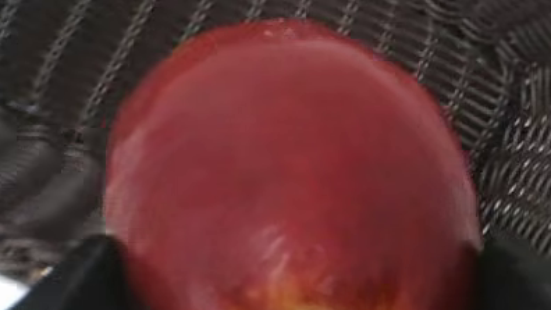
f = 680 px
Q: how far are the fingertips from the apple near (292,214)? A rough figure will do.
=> The apple near (292,214) is 1 inch away.
